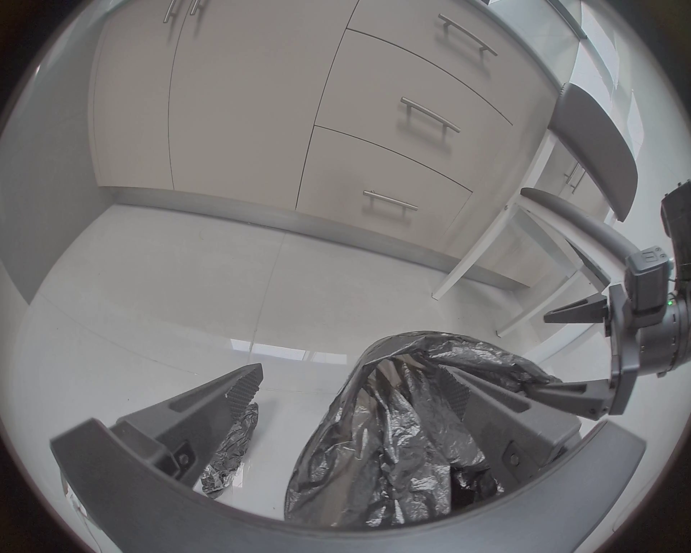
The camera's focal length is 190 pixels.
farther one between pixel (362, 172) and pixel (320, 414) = Pixel (362, 172).
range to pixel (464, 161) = 37.5 cm.
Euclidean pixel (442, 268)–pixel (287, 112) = 74.4 cm.
